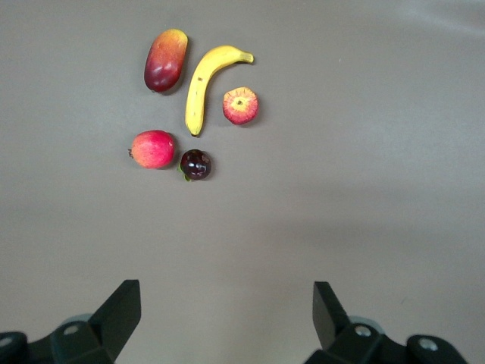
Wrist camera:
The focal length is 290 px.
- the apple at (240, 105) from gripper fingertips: 421 mm.
